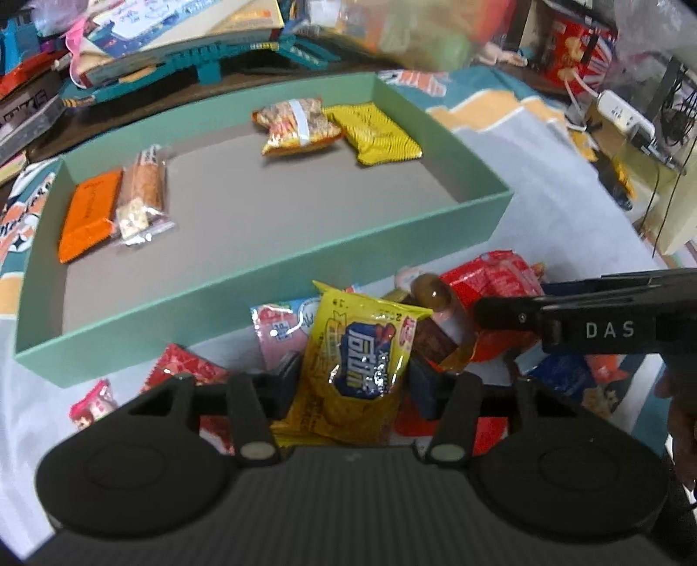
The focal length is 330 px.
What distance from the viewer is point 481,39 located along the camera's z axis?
0.426 metres

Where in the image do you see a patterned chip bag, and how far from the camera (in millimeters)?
[299,126], 281 millimeters

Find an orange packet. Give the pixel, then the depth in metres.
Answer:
(89, 213), 0.225 metres

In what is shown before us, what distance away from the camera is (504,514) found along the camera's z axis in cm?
4.0

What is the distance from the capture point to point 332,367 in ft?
0.483

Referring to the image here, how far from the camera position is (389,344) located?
14.9 centimetres

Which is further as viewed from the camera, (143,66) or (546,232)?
(143,66)

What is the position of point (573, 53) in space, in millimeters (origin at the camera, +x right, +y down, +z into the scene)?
(570, -583, 524)

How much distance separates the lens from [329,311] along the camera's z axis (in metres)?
0.156

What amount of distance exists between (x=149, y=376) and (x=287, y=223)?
16.1cm

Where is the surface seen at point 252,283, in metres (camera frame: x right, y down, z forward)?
(-0.055, 0.002, 0.176)

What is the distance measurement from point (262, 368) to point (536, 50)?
41.19 inches

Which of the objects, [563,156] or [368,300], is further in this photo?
[563,156]

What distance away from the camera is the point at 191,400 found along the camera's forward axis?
0.262ft

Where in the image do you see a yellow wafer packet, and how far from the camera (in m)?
(375, 133), 0.312 m

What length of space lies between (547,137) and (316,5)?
41.8 centimetres

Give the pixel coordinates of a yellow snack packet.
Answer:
[360,362]

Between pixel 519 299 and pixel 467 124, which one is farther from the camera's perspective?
pixel 467 124

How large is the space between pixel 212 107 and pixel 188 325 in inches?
9.67

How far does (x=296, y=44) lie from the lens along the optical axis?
0.438m

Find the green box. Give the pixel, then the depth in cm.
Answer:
(262, 288), 18.3 cm

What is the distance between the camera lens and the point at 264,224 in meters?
0.259

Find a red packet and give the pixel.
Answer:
(182, 367)
